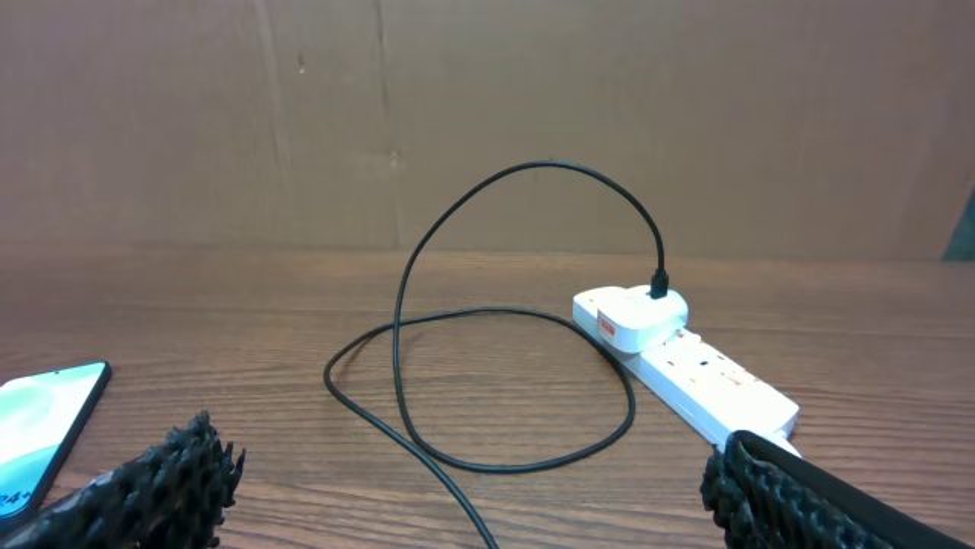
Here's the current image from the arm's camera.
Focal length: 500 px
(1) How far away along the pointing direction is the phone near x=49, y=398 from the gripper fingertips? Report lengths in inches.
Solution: Still 9.1 in.
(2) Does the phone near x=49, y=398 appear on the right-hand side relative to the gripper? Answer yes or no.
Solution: No.
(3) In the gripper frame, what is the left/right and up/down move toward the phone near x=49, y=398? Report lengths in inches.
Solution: Shift 13.3 in left and 6.9 in down.
